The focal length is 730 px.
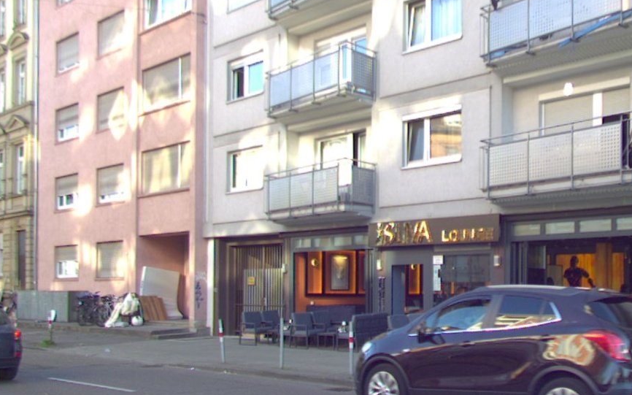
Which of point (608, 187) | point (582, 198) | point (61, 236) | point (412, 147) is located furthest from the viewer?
point (61, 236)

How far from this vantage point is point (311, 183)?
19.2 meters

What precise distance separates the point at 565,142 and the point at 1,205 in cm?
3016

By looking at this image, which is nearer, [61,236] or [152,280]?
[152,280]

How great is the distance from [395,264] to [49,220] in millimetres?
20342

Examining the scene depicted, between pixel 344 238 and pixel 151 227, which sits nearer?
pixel 344 238

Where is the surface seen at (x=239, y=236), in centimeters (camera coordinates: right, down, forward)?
(-231, 121, 2297)

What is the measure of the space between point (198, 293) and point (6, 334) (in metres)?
11.9

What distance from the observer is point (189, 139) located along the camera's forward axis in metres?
25.1

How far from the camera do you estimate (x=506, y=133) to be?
16.2 meters

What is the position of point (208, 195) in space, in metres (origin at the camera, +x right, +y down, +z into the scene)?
(-3.44, -0.03, 24.58)

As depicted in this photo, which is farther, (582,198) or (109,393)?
(582,198)

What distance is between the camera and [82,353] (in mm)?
20439

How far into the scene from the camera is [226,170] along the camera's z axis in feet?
78.1

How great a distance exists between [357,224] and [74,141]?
679 inches

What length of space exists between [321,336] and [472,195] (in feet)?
17.5

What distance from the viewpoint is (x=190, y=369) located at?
1604cm

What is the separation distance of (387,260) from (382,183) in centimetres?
190

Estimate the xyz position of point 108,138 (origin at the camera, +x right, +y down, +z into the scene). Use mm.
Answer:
(-7937, -2157, 30075)

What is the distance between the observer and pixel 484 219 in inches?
633

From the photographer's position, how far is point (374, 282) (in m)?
18.9

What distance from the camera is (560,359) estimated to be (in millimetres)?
7122

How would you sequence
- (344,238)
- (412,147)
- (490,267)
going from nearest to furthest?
(490,267), (412,147), (344,238)
